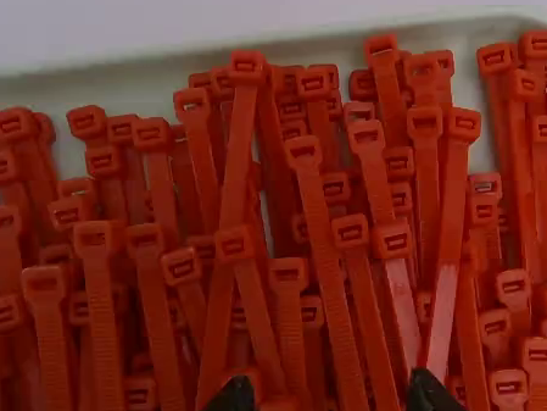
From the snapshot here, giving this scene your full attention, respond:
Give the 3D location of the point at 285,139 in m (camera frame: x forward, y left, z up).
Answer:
(0.131, -0.004, 0.018)

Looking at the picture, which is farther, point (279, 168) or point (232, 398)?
point (279, 168)

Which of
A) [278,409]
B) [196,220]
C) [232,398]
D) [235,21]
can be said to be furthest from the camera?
[235,21]

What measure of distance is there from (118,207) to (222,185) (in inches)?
1.17

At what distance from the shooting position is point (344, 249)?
0.388 ft

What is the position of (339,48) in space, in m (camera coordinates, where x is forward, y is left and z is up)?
(0.137, -0.019, 0.045)

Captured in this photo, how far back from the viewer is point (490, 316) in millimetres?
117

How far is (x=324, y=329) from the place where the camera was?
0.389 feet

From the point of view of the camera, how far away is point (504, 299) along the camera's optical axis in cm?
11.8

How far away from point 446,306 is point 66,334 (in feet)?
0.30

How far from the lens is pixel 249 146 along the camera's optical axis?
0.412ft

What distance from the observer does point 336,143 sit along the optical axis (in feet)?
0.44

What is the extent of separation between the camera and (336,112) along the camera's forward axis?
135mm

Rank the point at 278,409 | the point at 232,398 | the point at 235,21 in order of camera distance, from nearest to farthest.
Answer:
the point at 232,398 < the point at 278,409 < the point at 235,21

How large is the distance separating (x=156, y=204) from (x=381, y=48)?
0.248 feet

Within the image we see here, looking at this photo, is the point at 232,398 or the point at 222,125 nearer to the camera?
the point at 232,398

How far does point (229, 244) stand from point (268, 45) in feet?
0.19

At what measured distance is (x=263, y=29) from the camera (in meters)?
0.15

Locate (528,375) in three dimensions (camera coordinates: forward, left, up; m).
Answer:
(0.111, -0.064, -0.042)

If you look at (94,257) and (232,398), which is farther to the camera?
(94,257)

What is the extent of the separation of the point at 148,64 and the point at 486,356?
0.12 metres

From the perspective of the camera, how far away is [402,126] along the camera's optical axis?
128 mm

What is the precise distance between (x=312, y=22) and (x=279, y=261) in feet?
0.26
